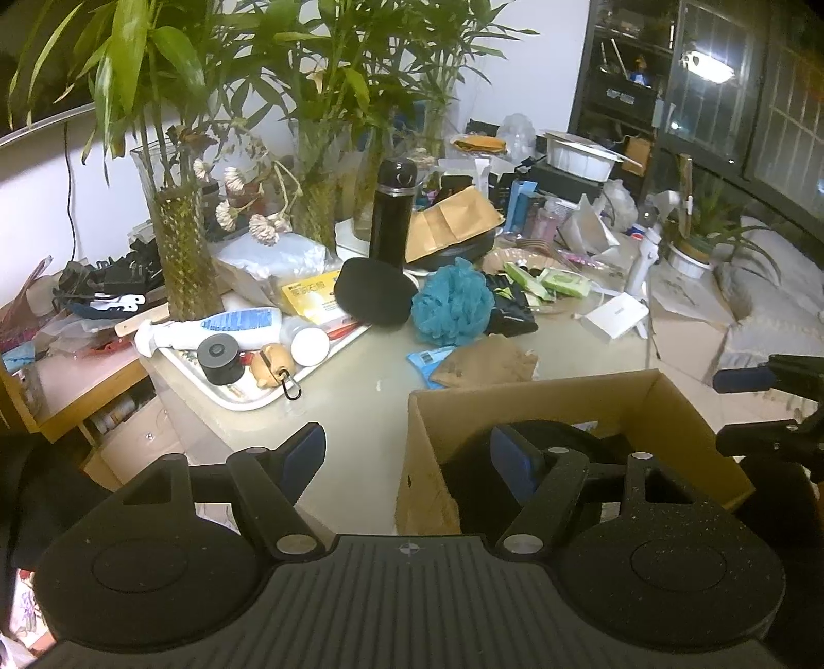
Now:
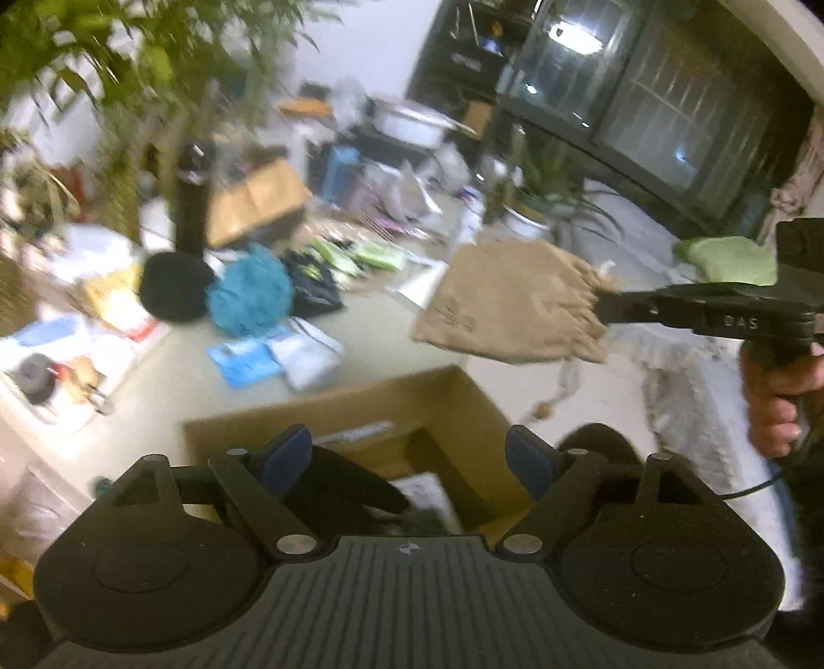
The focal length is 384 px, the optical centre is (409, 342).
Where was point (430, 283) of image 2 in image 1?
[615, 312]
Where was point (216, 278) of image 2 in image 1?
[416, 289]
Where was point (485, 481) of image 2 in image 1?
hidden
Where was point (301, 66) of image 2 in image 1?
[464, 107]
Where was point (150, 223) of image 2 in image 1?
[340, 240]
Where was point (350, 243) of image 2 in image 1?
[537, 271]
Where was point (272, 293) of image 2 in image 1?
[476, 303]
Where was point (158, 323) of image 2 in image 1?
[356, 326]
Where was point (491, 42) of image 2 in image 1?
[638, 76]
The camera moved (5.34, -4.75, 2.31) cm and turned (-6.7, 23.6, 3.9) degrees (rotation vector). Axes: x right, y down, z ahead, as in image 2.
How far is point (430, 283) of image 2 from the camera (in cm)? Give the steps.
Same point in image 1: (615, 312)
Lens distortion: too large to triangulate
Depth by eye ~ 75.0 cm
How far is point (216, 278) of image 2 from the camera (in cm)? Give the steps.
Same point in image 1: (416, 289)
Lens distortion: too large to triangulate
Depth by eye ~ 50.9 cm
